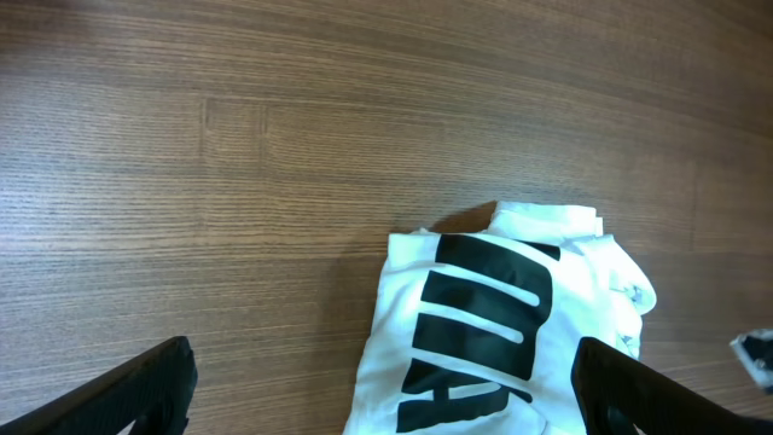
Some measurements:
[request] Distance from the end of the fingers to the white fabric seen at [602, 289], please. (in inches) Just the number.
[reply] 9.4
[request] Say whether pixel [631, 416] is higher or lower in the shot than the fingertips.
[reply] lower
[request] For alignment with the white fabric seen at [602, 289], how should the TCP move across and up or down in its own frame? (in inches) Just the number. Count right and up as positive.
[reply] (6.0, -3.7)
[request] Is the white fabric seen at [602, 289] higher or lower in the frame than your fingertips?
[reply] higher
